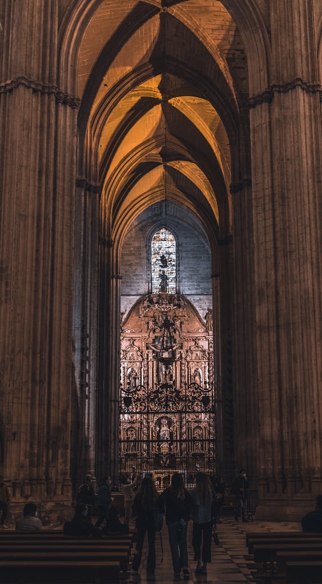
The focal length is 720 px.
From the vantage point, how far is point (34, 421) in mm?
14578

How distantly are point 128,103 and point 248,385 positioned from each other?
13001 millimetres

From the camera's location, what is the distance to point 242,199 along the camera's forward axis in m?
24.4

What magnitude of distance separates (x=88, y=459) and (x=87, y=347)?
371 centimetres

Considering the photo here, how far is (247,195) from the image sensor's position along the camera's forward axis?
24.1 meters

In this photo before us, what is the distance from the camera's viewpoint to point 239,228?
2403 centimetres

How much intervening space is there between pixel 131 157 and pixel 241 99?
8.99 meters

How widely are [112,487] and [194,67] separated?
15.5 m

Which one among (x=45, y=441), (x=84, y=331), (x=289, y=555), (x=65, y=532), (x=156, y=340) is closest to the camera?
(x=289, y=555)

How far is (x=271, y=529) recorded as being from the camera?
13.2 metres

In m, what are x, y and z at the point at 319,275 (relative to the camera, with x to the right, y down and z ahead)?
(3.44, -0.37, 15.72)

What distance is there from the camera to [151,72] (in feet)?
88.4

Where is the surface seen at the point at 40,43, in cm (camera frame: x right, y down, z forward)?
(-272, -565, 1642)

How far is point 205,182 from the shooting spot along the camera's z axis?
35719 mm

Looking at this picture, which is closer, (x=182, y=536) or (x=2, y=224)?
(x=182, y=536)

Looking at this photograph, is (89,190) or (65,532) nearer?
(65,532)

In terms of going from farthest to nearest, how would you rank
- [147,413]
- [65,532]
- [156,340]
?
[156,340], [147,413], [65,532]

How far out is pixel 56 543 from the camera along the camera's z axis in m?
6.45

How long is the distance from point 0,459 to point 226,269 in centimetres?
1834

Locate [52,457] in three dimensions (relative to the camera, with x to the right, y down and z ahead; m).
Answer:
(-2.22, 3.39, 14.80)

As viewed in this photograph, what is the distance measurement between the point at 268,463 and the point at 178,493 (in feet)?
23.0

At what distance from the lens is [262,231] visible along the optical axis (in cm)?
1625

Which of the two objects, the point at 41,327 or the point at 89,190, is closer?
the point at 41,327
